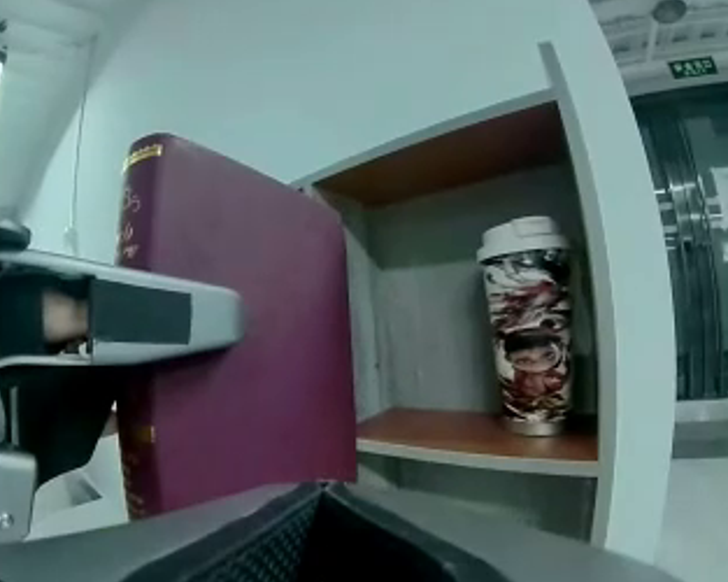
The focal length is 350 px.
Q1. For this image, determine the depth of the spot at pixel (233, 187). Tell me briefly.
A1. Its depth is about 6.9 inches.

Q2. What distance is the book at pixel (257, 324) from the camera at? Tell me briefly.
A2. Depth: 6.9 inches.

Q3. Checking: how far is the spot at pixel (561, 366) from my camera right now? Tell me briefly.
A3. Looks like 11.0 inches.

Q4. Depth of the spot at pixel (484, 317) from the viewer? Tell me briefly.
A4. About 15.1 inches.

